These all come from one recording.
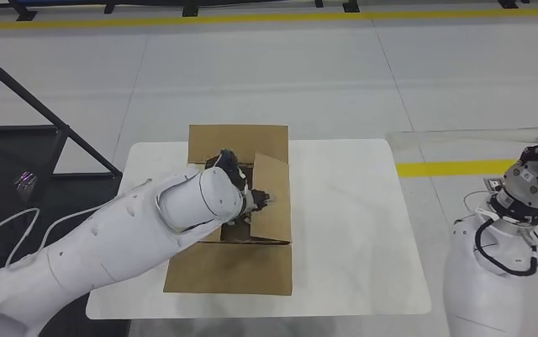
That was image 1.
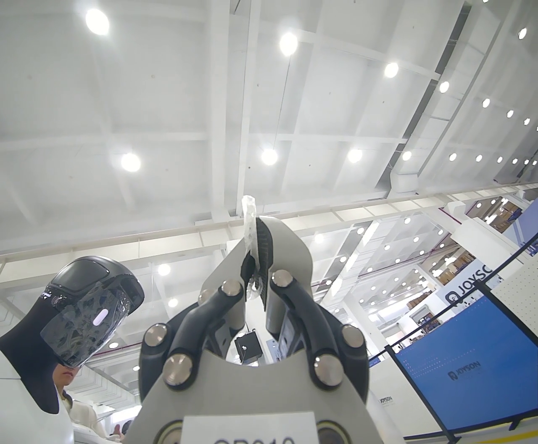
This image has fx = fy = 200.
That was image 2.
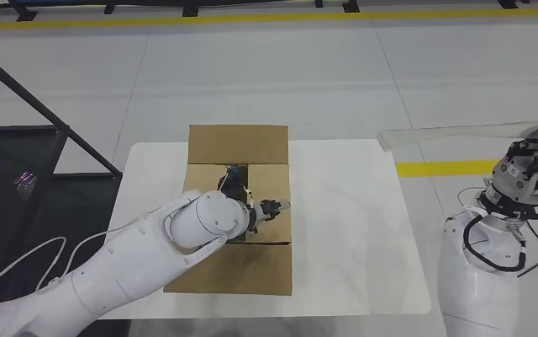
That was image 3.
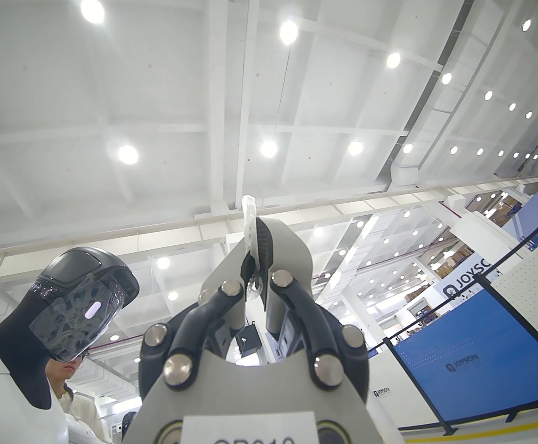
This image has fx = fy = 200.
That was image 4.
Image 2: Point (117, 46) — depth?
Depth: 2.89 metres.
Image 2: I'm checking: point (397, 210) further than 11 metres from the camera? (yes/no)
no
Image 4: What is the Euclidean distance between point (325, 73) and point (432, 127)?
About 3.57 metres apart.
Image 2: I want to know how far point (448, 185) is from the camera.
Close to 6.40 metres.
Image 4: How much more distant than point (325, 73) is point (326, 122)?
Just about 0.69 metres.
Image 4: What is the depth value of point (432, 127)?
Its depth is about 5.03 metres.
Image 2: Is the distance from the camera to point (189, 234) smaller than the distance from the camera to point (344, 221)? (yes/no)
yes
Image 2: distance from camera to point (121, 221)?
Around 4.23 metres.
